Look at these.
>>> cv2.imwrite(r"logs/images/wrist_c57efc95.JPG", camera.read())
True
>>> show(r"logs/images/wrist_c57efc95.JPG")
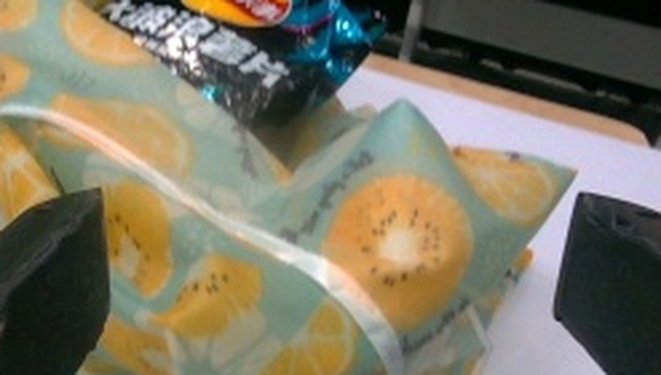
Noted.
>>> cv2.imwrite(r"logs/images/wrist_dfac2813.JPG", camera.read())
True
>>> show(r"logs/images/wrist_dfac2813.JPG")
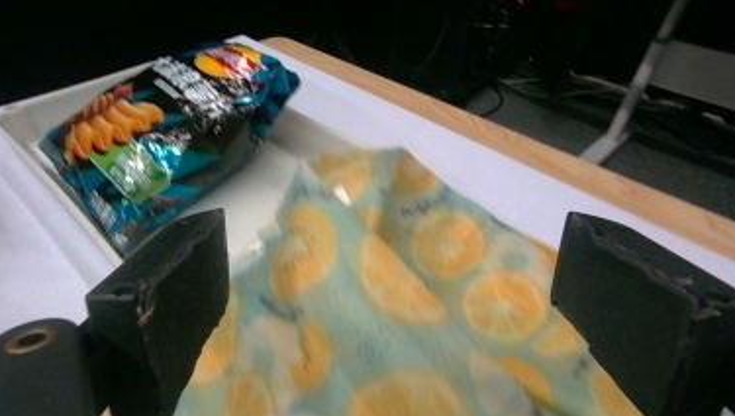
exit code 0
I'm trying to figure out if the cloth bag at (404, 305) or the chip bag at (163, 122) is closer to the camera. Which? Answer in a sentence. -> The cloth bag sits closer.
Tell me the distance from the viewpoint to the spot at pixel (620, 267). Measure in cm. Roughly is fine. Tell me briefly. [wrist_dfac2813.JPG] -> Somewhere near 8 cm.
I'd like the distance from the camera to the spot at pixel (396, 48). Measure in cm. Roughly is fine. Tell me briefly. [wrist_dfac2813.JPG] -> Roughly 159 cm from the viewpoint.
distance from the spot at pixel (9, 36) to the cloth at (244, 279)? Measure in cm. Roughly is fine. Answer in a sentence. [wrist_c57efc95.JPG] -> It comes to 15 cm.
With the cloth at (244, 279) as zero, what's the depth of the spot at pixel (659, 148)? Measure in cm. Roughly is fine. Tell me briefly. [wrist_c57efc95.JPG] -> Estimated 151 cm.
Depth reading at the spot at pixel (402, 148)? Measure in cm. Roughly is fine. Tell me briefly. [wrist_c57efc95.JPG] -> 18 cm or so.
